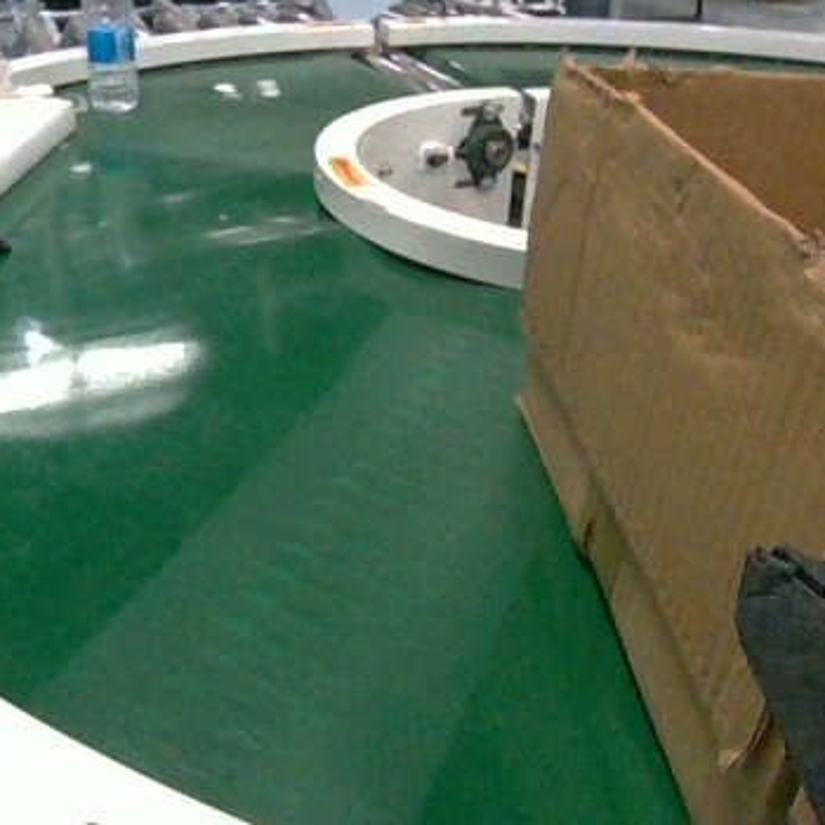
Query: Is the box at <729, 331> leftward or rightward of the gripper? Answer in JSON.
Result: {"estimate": "right"}
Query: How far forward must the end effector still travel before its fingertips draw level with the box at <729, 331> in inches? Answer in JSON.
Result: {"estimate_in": 7}
